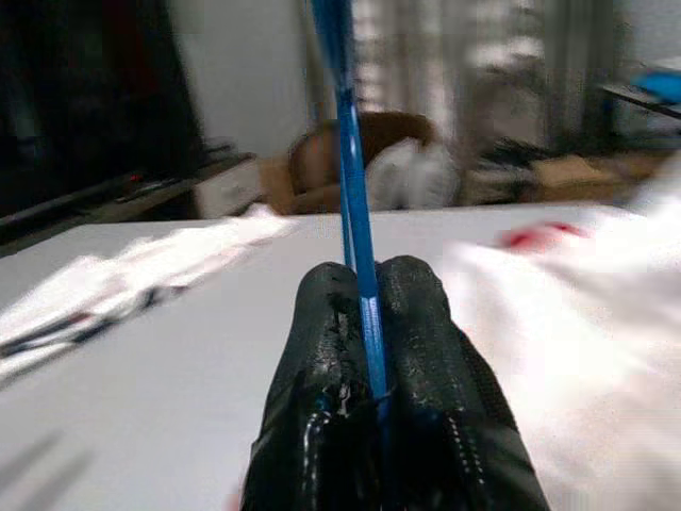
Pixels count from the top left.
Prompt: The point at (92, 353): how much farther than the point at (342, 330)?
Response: Close to 39.2 cm.

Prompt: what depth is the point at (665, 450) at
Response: The point at (665, 450) sits about 17.1 cm away.

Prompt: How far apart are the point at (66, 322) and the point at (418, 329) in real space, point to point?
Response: They're about 57.0 cm apart.

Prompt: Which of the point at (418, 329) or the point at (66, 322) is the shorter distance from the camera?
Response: The point at (418, 329) is closest.

